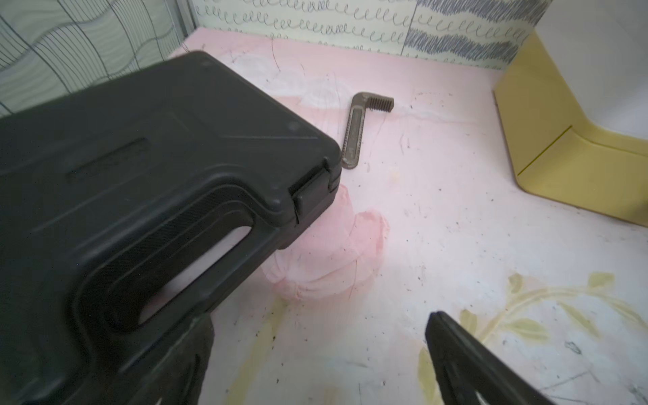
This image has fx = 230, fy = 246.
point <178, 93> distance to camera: 17.7 centimeters
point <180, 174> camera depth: 13.4 centimeters
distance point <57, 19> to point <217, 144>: 26.8 centimeters
